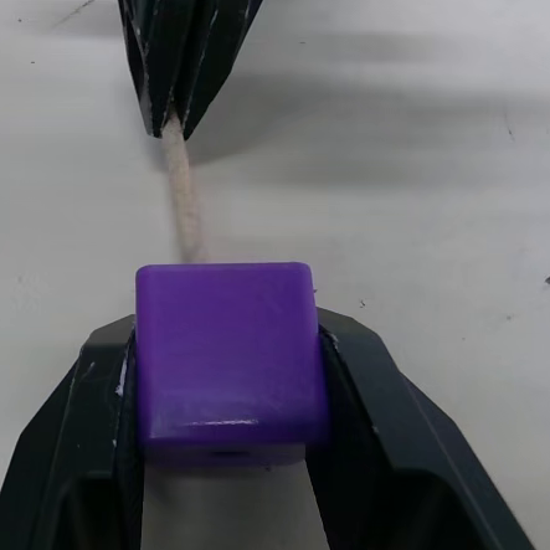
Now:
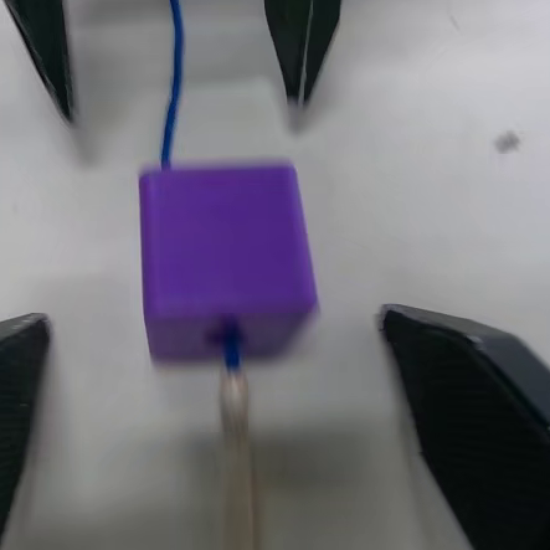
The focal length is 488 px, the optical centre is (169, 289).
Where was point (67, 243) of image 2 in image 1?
[66, 327]
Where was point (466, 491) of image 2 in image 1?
on the gripper
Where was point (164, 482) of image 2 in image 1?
out of view
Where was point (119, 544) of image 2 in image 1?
out of view
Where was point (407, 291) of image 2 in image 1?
hidden
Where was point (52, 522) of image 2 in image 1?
out of view
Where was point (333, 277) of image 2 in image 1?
hidden
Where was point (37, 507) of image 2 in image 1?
out of view
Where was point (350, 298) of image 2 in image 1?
hidden
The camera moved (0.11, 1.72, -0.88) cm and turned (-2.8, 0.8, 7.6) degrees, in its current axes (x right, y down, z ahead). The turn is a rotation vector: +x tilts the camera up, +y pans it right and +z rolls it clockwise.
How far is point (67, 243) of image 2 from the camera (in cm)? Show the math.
Match in image 1: (66, 327)
Lens distortion: small
Without the rotation = (66, 327) rotated by (2.8, -0.8, -7.6) degrees = (64, 317)
Disparity in y = 317 − 243 = 74 px
Pixels from centre = 317 − 289 = 28 px
Depth = (focal length × move down − pixels from centre × move ahead) ÷ disparity = (488 × 1.72 − 28 × (-0.88)) ÷ 74 = (839.36 − (-24.64)) ÷ 74 = 864 ÷ 74 = 11.7 cm
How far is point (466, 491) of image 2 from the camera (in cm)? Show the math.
Match in image 1: it moves with the camera, so can't triangulate
Depth by eye ≈ 7.4 cm
